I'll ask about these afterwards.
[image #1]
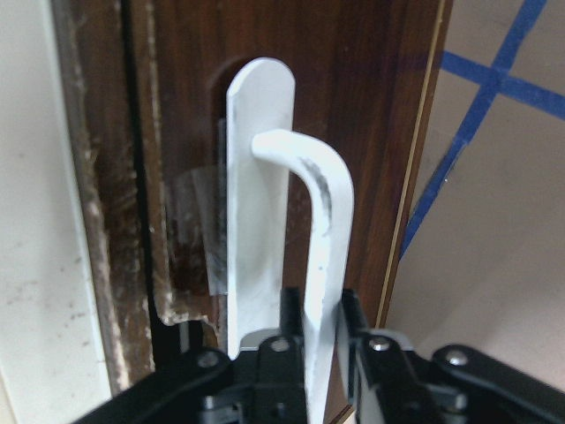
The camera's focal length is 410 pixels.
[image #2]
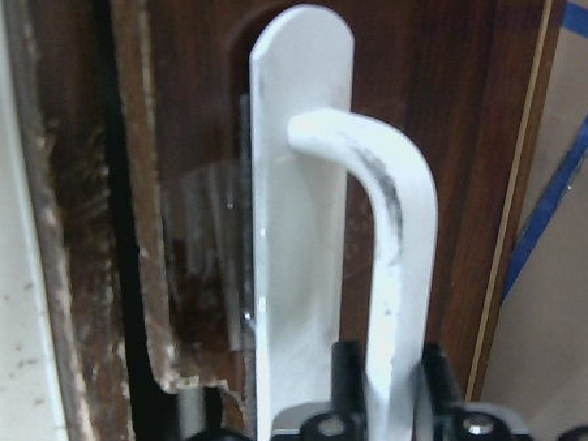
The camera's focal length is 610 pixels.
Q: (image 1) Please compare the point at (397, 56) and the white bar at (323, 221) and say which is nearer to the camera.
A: the white bar at (323, 221)
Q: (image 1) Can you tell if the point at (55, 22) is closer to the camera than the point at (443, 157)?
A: yes
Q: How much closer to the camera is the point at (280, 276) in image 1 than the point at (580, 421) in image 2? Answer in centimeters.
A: 13cm
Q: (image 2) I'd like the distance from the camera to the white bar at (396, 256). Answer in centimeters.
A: 13cm
